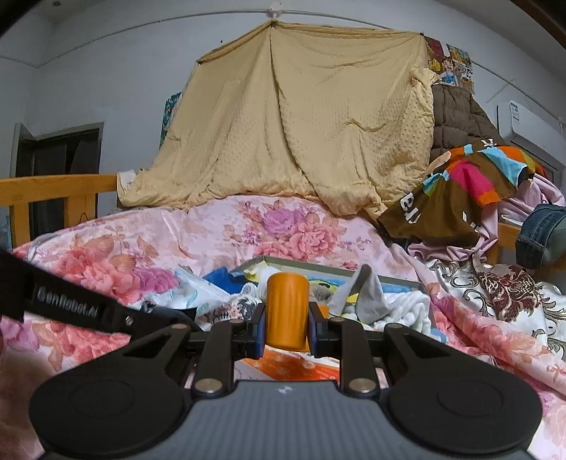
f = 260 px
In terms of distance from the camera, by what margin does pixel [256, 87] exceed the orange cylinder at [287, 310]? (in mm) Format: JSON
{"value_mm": 938}

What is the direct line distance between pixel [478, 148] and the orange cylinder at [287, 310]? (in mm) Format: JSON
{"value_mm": 908}

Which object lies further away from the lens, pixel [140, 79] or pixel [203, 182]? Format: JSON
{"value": "pixel [140, 79]"}

